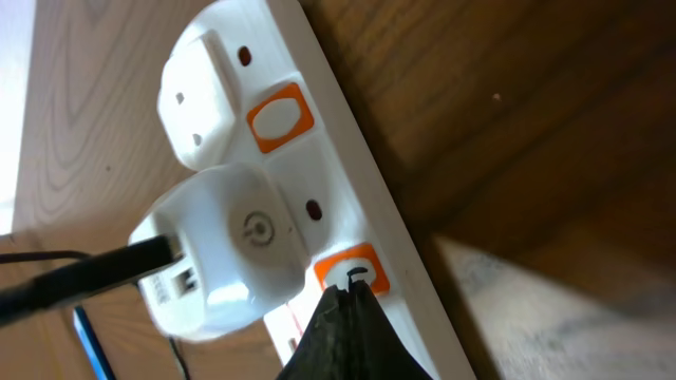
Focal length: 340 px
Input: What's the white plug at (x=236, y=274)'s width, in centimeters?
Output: 4.4 cm
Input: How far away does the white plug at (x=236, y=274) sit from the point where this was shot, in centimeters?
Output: 8.5 cm
